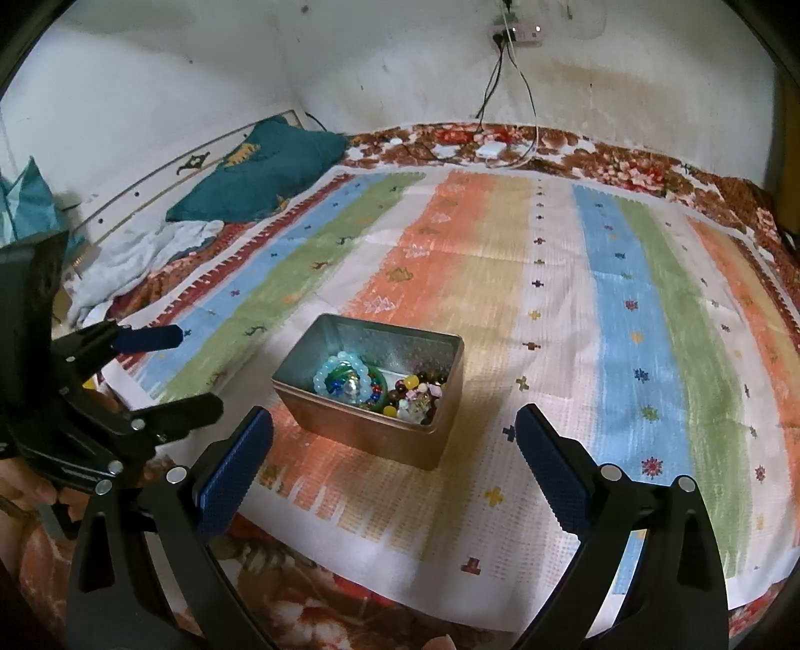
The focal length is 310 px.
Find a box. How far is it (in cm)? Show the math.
Location: (393, 348)
Edge pixels: (349, 445), (385, 324)
Span in pixels = sqrt((385 - 349)^2 + (445 - 324)^2) = 126 px
Real span ≈ 11.1 cm
Depth = focal length * real span / span in pixels = 310 * 11.1 / 126 = 27.3 cm
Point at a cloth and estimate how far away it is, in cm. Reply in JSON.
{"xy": [626, 314], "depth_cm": 31.5}
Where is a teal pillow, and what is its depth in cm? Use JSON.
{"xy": [279, 161], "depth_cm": 80.6}
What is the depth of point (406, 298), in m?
0.40
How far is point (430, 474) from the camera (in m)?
0.23
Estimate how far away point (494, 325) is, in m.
0.34
